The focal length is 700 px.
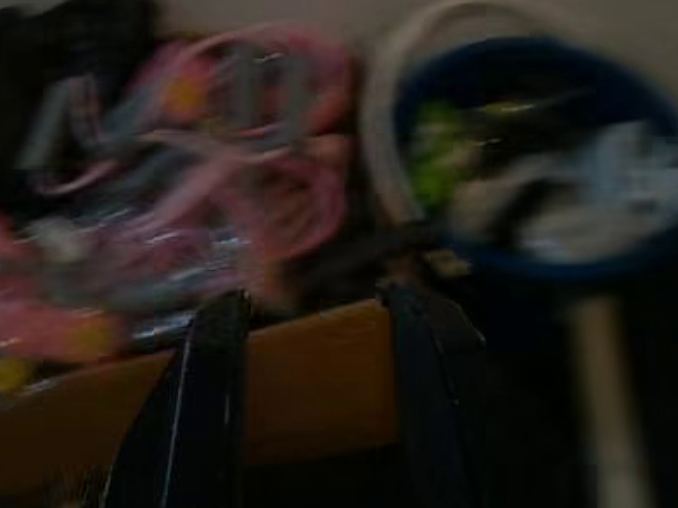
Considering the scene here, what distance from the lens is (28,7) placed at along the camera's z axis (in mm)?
789

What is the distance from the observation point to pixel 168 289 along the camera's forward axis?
59.0 cm

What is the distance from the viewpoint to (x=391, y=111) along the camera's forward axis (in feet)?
2.273

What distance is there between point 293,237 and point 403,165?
13.8 cm

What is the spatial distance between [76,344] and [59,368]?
0.027 meters

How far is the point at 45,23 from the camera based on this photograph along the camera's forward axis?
71.6 cm

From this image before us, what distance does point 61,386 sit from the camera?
1.786 ft

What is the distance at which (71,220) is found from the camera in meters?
0.643

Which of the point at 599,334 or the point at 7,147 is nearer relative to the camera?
the point at 7,147

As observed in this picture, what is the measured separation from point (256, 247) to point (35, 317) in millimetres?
191

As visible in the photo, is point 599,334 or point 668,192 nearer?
point 668,192

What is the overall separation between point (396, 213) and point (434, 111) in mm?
154

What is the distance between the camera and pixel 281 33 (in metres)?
0.724

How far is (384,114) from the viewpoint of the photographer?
2.227 ft

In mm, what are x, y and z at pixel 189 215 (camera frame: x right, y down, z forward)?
(-134, -34, 620)

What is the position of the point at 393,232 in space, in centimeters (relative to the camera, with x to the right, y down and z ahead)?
(4.6, -1.9, 62.4)

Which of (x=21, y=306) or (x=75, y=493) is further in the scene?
(x=75, y=493)

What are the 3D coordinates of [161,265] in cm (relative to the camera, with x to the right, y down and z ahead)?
(-15.7, 1.1, 61.2)

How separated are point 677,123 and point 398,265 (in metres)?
0.321

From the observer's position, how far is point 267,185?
661 millimetres

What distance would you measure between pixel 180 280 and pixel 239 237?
0.212 ft
